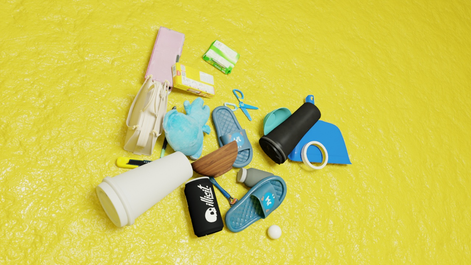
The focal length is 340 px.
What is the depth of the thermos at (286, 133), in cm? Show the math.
Edge pixels: (267, 155), (316, 106)
Physical size across the line of sight ≈ 22.2 cm
Apparent size = √((316 − 267)² + (155 − 106)²) = 69 px
Distance from the camera = focal length × physical size ÷ apparent size = 340 × 22.2 ÷ 69 = 109.4 cm
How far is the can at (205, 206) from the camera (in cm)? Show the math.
Edge pixels: (196, 178), (210, 234)
Physical size across the line of sight ≈ 15.5 cm
Apparent size = √((210 − 196)² + (234 − 178)²) = 58 px
Distance from the camera = focal length × physical size ÷ apparent size = 340 × 15.5 ÷ 58 = 90.9 cm
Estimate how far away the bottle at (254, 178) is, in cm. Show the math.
Edge pixels: (240, 168), (269, 176)
Physical size across the line of sight ≈ 9.2 cm
Apparent size = √((269 − 240)² + (176 − 168)²) = 30 px
Distance from the camera = focal length × physical size ÷ apparent size = 340 × 9.2 ÷ 30 = 104.3 cm
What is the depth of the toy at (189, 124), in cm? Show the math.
Edge pixels: (195, 99), (195, 160)
Physical size across the line of sight ≈ 17.6 cm
Apparent size = 160 − 99 = 61 px
Distance from the camera = focal length × physical size ÷ apparent size = 340 × 17.6 ÷ 61 = 98.1 cm
